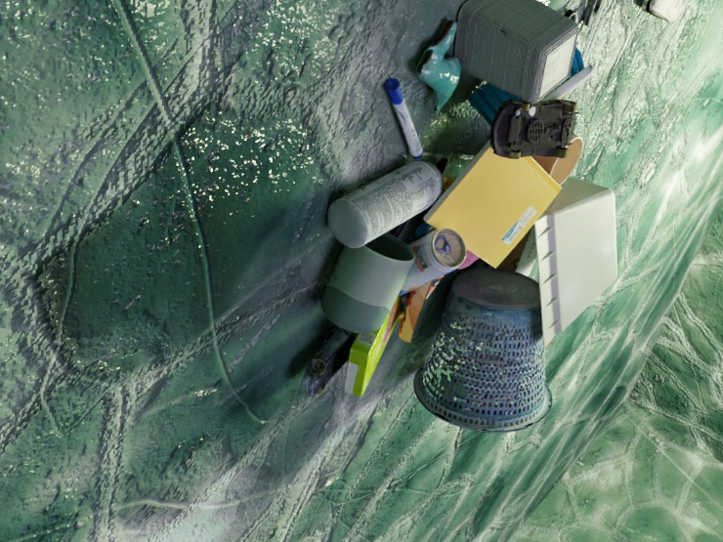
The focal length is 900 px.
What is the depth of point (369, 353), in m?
1.142
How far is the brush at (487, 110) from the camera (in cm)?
111.5
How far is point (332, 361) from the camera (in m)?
1.111
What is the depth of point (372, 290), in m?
1.027
